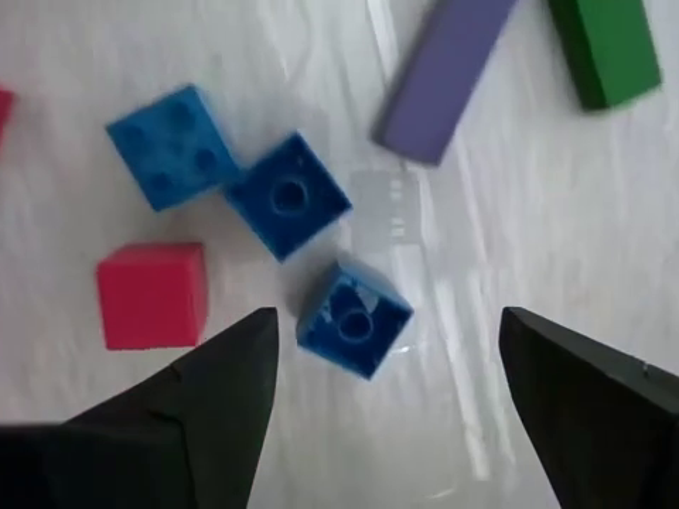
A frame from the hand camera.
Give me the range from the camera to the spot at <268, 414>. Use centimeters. I'd say 9.7cm.
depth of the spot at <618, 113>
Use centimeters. Estimated at 19.2cm.
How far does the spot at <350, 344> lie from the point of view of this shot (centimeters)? That's 18.0cm.
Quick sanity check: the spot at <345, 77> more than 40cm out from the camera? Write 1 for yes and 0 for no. 0
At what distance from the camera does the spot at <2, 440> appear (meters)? The camera is 0.035m from the spot at <2, 440>.
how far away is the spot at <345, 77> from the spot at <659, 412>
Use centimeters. Roughly 15.0cm in a straight line.
